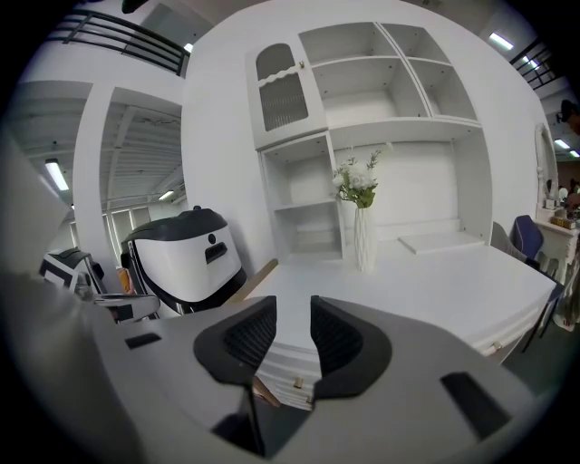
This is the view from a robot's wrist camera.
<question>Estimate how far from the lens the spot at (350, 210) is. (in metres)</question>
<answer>About 0.680 m from the camera.</answer>
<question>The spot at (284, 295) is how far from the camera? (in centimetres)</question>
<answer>It's 38.0 cm away.</answer>
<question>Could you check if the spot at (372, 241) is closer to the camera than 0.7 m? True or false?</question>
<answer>True</answer>
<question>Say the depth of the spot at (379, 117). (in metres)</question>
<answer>Estimated at 0.513 m.</answer>
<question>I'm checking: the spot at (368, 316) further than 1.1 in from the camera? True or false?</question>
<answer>True</answer>
